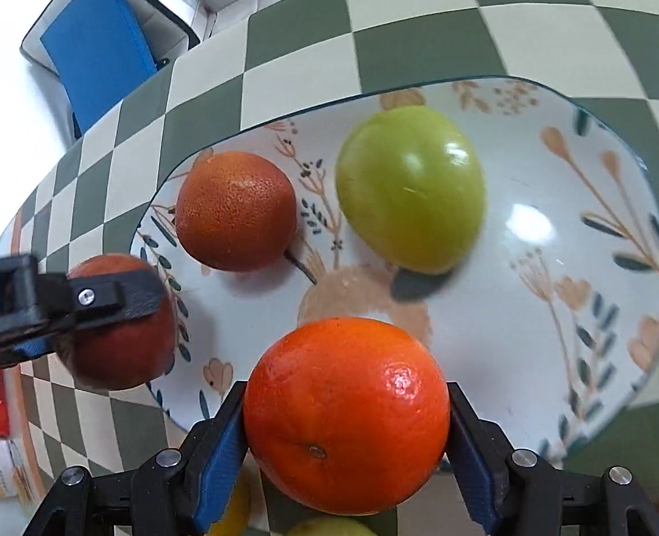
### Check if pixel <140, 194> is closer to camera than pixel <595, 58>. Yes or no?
No.

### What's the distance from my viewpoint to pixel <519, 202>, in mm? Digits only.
127

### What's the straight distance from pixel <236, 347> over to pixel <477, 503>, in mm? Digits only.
141

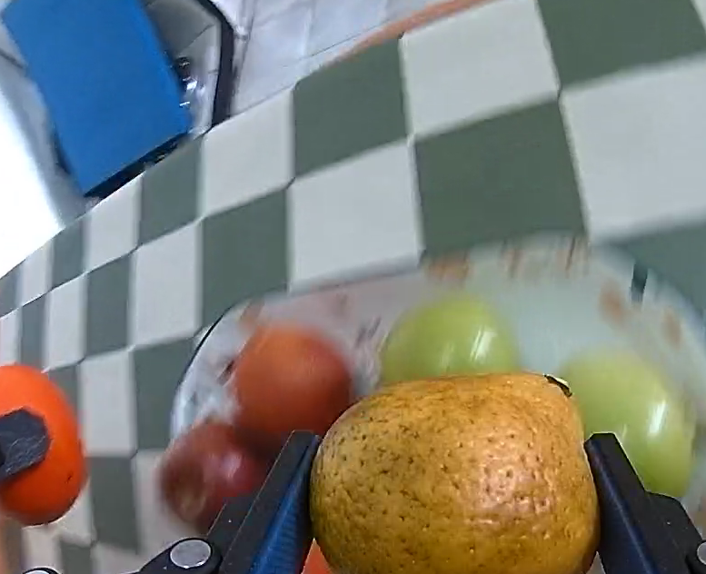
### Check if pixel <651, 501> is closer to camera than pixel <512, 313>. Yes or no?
Yes.

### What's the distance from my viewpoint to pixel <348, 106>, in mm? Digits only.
307

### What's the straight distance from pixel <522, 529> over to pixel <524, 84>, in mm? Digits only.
225

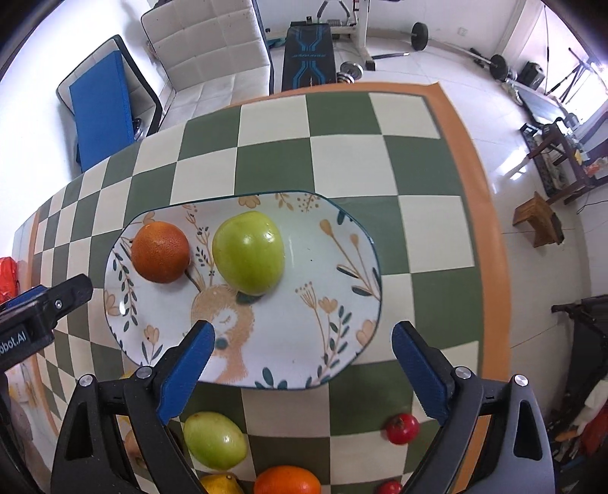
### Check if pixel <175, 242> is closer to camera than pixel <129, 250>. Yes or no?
Yes.

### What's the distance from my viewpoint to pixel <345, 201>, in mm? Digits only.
206

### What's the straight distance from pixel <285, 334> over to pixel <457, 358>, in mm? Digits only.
165

